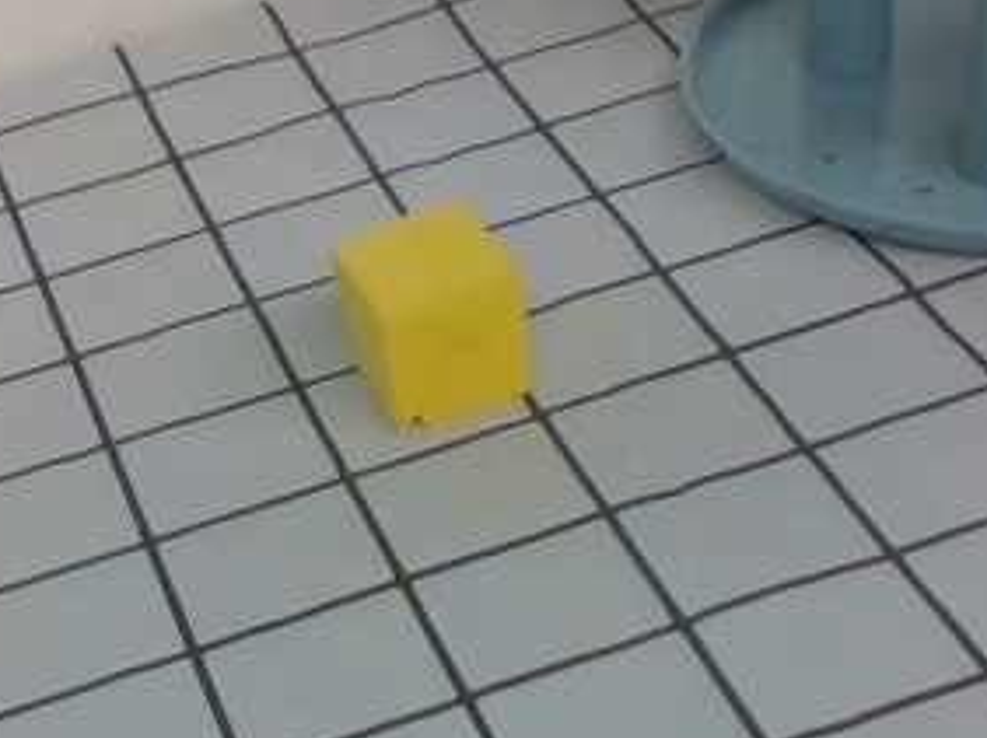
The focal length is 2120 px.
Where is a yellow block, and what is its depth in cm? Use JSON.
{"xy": [432, 285], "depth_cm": 47.7}
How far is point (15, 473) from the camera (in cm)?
50.6
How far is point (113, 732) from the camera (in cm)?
43.9
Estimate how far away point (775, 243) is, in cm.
53.5
